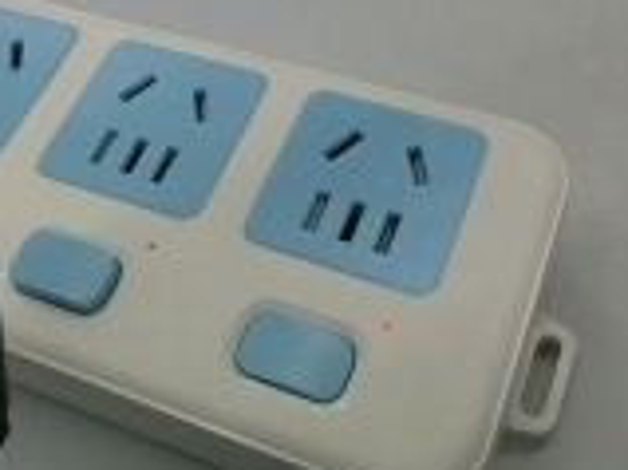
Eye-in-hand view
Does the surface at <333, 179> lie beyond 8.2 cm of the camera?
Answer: Yes.
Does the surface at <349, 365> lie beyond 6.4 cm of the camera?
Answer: Yes.
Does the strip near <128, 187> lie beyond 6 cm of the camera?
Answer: Yes.
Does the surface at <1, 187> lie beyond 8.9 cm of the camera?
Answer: Yes.
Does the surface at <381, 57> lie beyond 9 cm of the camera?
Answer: Yes.
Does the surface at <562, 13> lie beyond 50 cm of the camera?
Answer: No.
